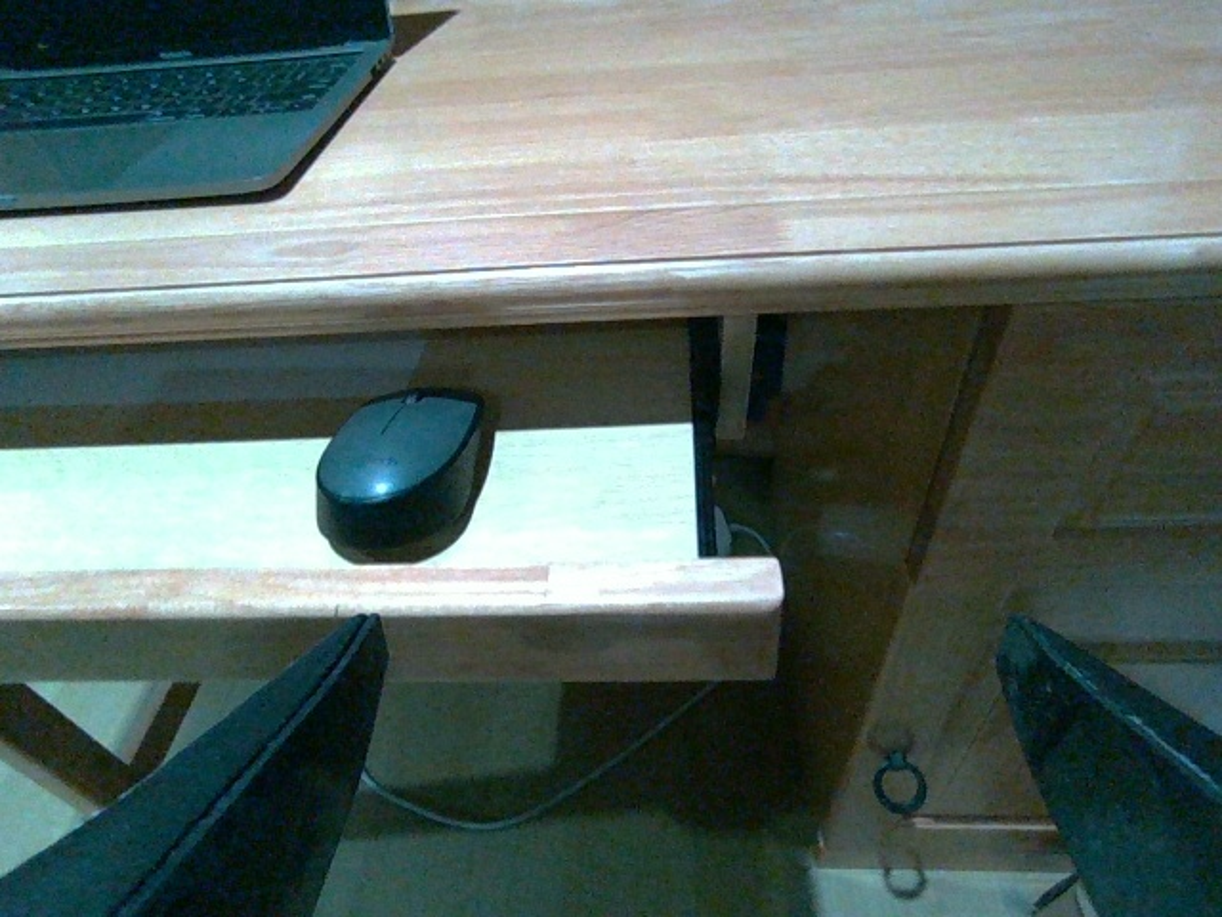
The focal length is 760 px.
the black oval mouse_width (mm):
59
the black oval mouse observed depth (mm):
282
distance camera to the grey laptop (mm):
449
